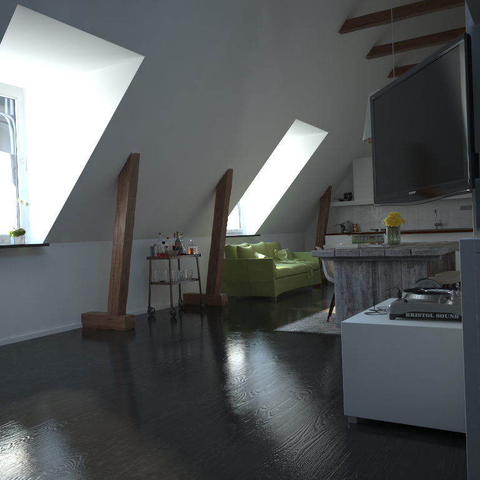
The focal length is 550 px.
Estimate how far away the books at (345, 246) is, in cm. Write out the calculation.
Edge pixels: (336, 246), (358, 246)
Actual span ≈ 22.2 cm
Span in the image = 358 - 336 = 22 px
Depth = focal length · actual span / span in the image = 550 · 22.2 / 22 = 555.0 cm
